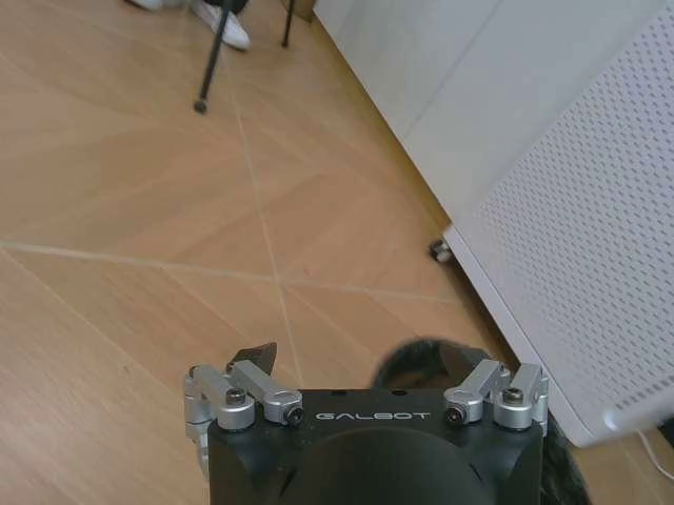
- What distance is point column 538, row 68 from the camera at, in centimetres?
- 96.6 cm.
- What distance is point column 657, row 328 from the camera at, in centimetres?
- 67.8 cm.
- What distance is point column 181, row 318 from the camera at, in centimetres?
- 59.5 cm.
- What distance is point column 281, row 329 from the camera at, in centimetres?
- 67.4 cm.
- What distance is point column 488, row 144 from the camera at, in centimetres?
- 106.2 cm.
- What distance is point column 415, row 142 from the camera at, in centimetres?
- 129.2 cm.
